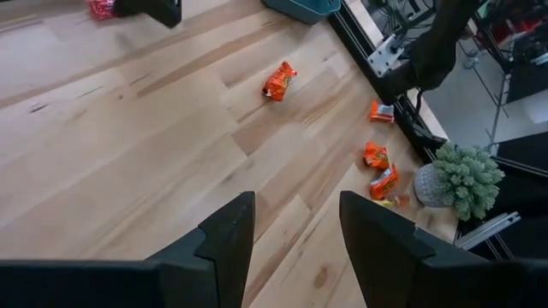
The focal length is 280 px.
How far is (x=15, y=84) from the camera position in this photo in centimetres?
25.8

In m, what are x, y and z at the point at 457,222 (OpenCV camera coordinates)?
(0.435, 0.156, 0.657)

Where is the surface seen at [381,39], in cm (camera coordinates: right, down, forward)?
(27.3, -30.2, 71.1)

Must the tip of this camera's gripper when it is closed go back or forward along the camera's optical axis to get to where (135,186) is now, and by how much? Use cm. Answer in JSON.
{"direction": "forward", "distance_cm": 18.1}

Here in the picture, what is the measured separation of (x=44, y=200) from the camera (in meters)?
0.245

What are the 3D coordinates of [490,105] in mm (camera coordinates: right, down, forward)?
(3202, -762, 4097)

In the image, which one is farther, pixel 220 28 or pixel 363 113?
pixel 363 113

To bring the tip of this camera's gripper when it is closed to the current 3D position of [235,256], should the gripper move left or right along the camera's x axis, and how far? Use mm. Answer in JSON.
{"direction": "left", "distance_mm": 21}

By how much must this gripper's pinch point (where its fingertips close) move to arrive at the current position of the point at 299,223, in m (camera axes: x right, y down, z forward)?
(0.023, 0.077, 0.287)

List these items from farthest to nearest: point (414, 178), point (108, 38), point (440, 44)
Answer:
point (414, 178), point (440, 44), point (108, 38)

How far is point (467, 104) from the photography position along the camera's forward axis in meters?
3.590

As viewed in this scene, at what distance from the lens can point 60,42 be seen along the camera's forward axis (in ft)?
0.946

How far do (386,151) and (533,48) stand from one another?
1237 mm

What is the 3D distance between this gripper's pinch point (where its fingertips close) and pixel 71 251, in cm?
24.6

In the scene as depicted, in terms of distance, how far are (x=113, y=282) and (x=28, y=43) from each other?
1.151 ft

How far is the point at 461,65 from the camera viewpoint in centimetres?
392.0

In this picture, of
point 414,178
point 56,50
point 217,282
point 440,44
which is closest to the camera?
point 217,282

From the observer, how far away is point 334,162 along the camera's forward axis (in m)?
0.474

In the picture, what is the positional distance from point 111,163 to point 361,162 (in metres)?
0.403

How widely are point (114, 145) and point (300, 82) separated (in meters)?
0.311

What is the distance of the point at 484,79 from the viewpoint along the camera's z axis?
4262 mm

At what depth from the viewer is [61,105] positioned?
0.273 metres

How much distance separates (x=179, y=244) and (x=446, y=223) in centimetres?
70.6

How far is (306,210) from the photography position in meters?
0.412

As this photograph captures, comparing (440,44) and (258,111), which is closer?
(258,111)

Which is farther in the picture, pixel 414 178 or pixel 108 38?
pixel 414 178

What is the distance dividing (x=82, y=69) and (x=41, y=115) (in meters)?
0.065
